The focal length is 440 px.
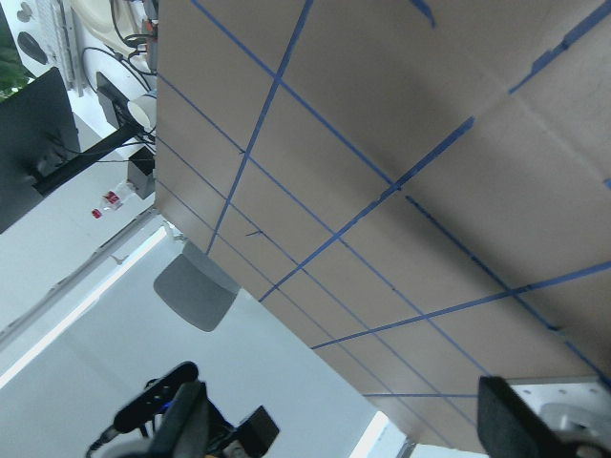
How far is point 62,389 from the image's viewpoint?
6.808ft

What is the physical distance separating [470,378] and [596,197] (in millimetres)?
585

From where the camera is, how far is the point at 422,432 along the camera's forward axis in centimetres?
139.0

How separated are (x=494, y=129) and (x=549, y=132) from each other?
0.058 m

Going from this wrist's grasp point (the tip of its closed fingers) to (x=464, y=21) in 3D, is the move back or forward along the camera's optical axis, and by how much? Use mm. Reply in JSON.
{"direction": "forward", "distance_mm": 277}

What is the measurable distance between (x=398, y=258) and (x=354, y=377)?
75.8 cm

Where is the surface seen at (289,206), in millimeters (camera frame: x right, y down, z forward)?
(-44, -41, 917)

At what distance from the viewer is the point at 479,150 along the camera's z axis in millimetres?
529

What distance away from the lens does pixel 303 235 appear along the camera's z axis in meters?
0.970

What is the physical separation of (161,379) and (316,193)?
0.475 metres

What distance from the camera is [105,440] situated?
418mm

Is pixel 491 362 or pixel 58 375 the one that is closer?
pixel 491 362

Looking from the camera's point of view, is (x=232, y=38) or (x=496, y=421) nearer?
(x=496, y=421)

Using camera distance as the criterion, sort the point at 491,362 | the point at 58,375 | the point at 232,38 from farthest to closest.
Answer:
1. the point at 58,375
2. the point at 491,362
3. the point at 232,38

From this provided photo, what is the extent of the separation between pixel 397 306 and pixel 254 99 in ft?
1.663

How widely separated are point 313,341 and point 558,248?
98.8 cm

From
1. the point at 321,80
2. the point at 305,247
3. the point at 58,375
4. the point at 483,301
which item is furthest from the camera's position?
the point at 58,375

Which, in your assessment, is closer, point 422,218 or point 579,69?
point 579,69

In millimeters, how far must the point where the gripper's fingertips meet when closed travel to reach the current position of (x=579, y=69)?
393

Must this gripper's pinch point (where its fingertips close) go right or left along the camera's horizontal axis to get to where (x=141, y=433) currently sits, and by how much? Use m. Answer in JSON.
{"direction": "left", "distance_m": 0.170}

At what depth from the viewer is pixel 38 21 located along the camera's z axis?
1160 mm

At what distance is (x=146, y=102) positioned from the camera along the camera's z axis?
1030 mm

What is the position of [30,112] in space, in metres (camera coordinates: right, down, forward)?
(-0.639, -0.260, 1.000)

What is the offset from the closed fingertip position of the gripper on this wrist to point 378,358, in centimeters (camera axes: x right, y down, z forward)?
(17.1, 29.6, 102.7)

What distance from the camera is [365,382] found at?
54.69 inches

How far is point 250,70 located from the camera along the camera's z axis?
693 millimetres

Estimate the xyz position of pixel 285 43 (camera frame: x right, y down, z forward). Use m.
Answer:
(-0.034, -0.251, 0.607)
